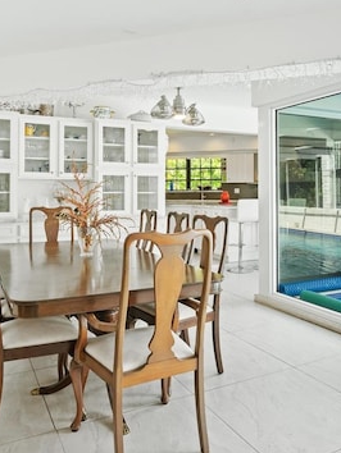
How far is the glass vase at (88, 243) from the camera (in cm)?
316.4
